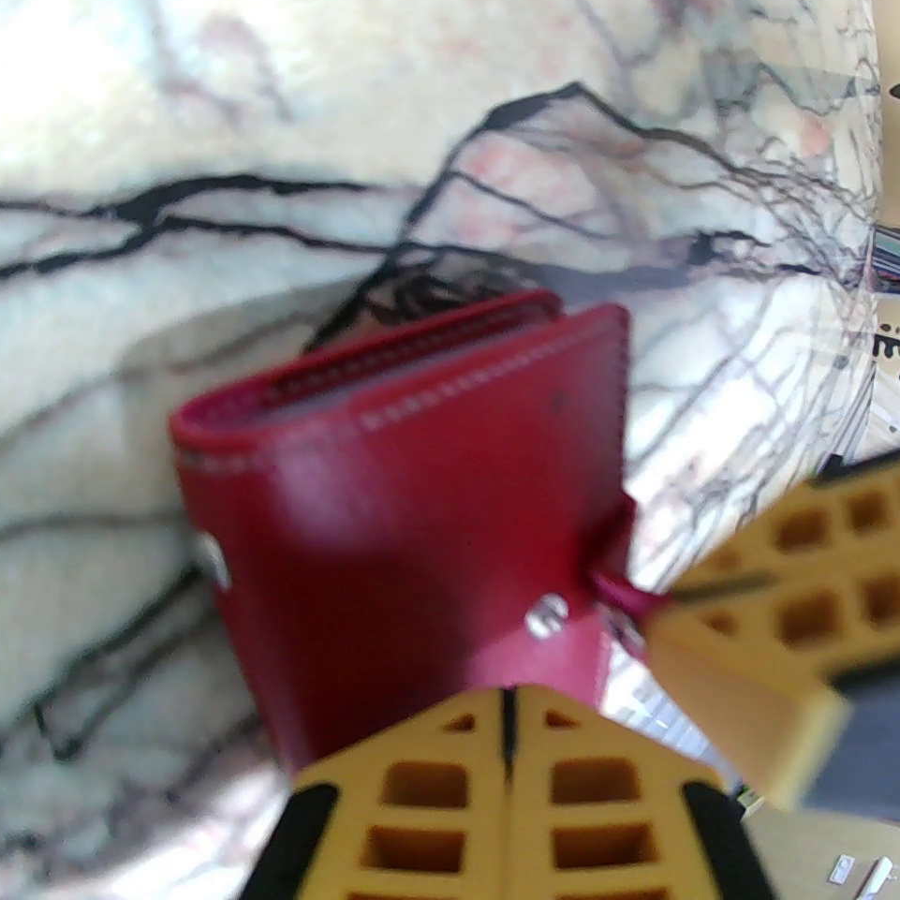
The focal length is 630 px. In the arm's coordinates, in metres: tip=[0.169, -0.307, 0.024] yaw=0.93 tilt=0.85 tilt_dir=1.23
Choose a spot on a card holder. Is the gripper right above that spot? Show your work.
Card holder: pixel (398, 495)
Where the gripper would land: (466, 686)
Gap right in the picture: about -0.012 m
Gap up in the picture: about 0.037 m
Picture right, in the arm's axes = (cos(yaw), sin(yaw)) = (cos(0.93), sin(0.93)) = (0.598, 0.802)
Picture up, in the arm's axes = (-sin(yaw), cos(yaw)) = (-0.802, 0.598)
Move = gap right * picture right + gap up * picture up = -0.012 * (0.598, 0.802) + 0.037 * (-0.802, 0.598) = (-0.037, 0.013) m
Target = tip + move = (0.169, -0.307) + (-0.037, 0.013) = (0.132, -0.294) m
Length of the move = sqrt((-0.037)^2 + 0.013^2) = 0.039 m
Lined up (within 0.02 m)? 0.039 >= 0.02, so no
